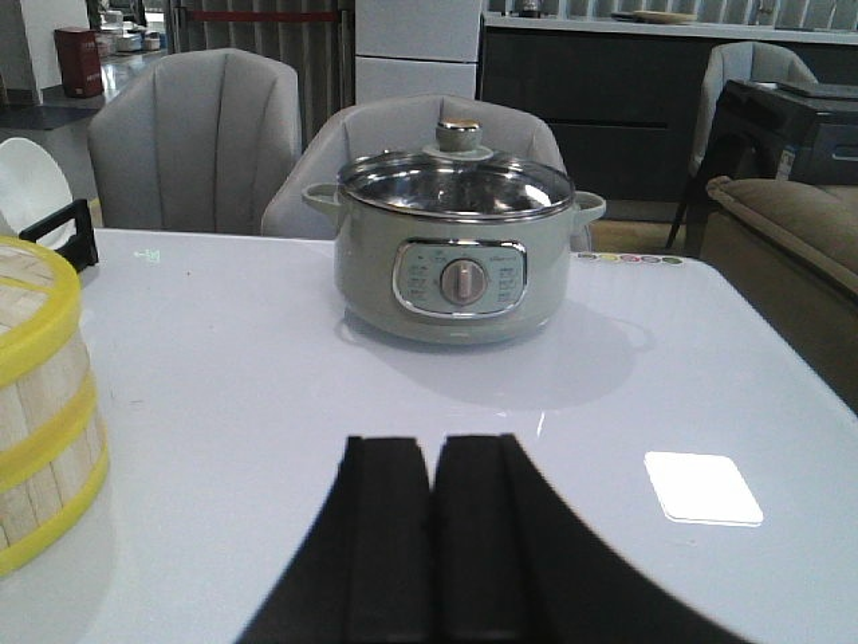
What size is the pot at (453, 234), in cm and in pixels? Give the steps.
Actual span ≈ 24.9 cm
Opposite edges: (341, 291), (572, 188)
Apparent span = √((572 − 341)² + (291 − 188)²) = 253 px
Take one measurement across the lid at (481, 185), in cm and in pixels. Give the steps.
Actual span ≈ 22.9 cm
Opposite edges: (341, 185), (571, 185)
Apparent span = 571 − 341 = 230 px
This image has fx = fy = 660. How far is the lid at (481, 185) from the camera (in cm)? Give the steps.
Distance = focal length × actual span ÷ apparent span = 660 × 22.9 ÷ 230 = 65.7 cm
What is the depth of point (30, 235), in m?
0.66
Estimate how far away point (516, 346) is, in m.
0.65
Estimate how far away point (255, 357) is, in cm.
61.1
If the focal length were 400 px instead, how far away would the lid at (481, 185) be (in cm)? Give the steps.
Distance = focal length × actual span ÷ apparent span = 400 × 22.9 ÷ 230 = 39.8 cm
